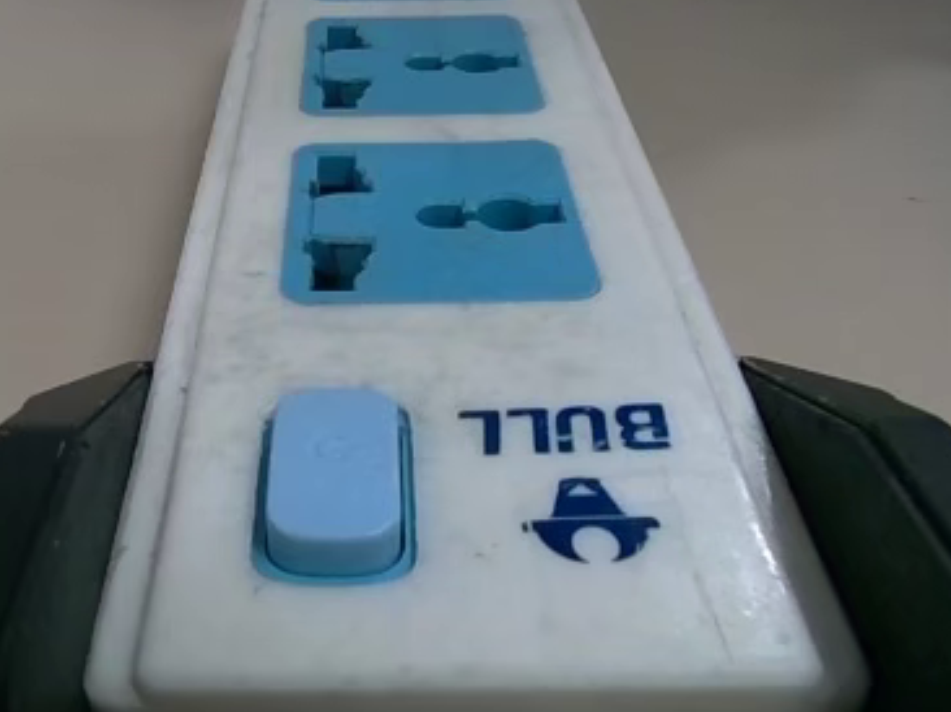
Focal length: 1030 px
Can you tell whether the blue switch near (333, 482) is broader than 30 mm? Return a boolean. False
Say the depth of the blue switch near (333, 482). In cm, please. 8
